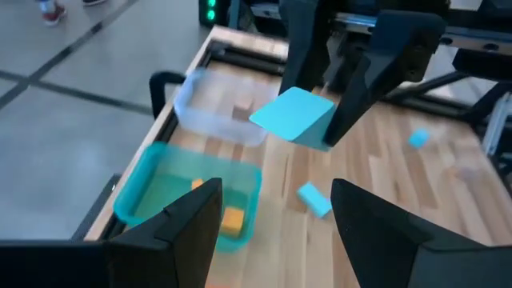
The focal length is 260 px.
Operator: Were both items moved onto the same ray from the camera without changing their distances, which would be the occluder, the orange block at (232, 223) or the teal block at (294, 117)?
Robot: The teal block
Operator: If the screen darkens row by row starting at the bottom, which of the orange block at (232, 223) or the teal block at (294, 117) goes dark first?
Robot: The orange block
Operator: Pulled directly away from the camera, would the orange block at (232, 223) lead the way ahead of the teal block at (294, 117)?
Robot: Yes
